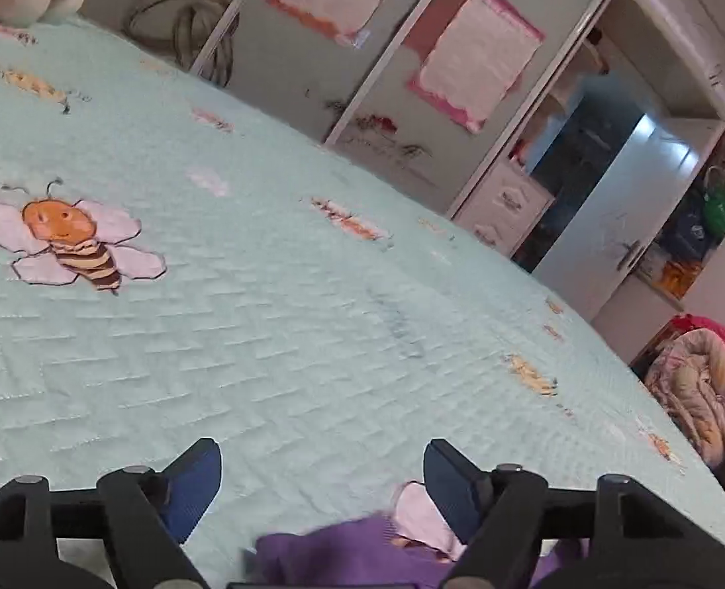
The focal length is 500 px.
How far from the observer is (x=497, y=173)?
91.14 inches

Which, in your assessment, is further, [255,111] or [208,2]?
[208,2]

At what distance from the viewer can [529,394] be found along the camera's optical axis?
0.57m

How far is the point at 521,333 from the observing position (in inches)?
31.88

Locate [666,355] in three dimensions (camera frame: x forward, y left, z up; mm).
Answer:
(1702, -1228, -219)

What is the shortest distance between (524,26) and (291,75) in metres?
1.12

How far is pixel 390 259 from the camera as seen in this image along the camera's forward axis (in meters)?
0.68

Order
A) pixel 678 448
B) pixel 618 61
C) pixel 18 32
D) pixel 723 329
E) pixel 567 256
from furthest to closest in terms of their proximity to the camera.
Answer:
1. pixel 567 256
2. pixel 618 61
3. pixel 723 329
4. pixel 678 448
5. pixel 18 32

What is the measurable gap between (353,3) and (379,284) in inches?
71.86

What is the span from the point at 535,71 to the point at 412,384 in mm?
2214

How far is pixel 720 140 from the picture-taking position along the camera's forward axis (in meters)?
2.42

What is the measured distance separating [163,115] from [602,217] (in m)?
2.99

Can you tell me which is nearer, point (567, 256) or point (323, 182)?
point (323, 182)

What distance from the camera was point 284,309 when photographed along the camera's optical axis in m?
0.37

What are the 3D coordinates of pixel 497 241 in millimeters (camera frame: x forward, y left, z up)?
(2477, -698, 276)

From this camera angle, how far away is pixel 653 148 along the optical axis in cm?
275.4

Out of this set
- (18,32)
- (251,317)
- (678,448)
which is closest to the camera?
(251,317)

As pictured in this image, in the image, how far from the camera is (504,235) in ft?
8.11

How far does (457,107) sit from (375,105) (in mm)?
384

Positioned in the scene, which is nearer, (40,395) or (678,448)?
(40,395)

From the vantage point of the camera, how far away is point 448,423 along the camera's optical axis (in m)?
0.38

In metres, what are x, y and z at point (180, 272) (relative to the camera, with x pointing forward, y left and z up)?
(0.320, 0.123, 0.016)

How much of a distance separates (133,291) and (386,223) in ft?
2.12
